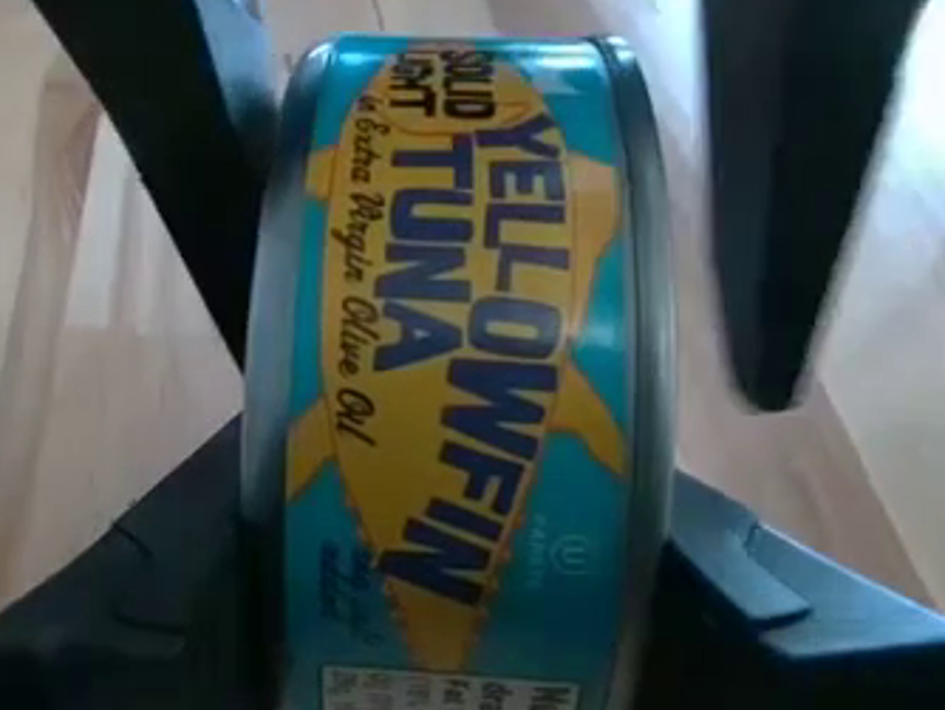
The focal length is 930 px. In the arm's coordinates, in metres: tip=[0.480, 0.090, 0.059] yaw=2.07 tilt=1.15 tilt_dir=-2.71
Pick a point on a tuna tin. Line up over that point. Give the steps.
Tuna tin: at (456, 394)
Where the gripper would land: (426, 451)
Offset right in the picture: about -0.007 m (measured in the arm's xy plane; from this camera angle, the point appears right of the landing spot)
Offset up in the picture: about -0.019 m (measured in the arm's xy plane; from this camera angle, the point appears above the landing spot)
Picture right, in the arm's axes = (cos(yaw), sin(yaw)) = (cos(2.07), sin(2.07)) = (-0.479, 0.878)
Picture up, in the arm's axes = (-sin(yaw), cos(yaw)) = (-0.878, -0.479)
Move = offset right * picture right + offset up * picture up = -0.007 * (-0.479, 0.878) + (-0.019) * (-0.878, -0.479) = (0.020, 0.003) m
New position = tip + move = (0.480, 0.090) + (0.020, 0.003) = (0.500, 0.093) m
Distance to move = sqrt(0.020^2 + 0.003^2) = 0.02022 m
Lined up before moving (within 0.02 m)? 0.02022 >= 0.02, so no
